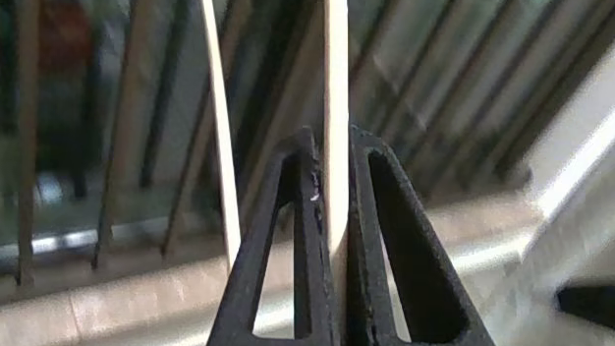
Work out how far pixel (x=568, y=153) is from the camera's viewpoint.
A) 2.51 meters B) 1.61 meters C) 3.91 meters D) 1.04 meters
B) 1.61 meters
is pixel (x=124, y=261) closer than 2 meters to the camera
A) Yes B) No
A) Yes
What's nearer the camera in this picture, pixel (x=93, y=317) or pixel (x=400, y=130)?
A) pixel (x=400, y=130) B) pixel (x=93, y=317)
B) pixel (x=93, y=317)
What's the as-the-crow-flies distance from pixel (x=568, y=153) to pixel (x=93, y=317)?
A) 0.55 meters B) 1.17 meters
B) 1.17 meters
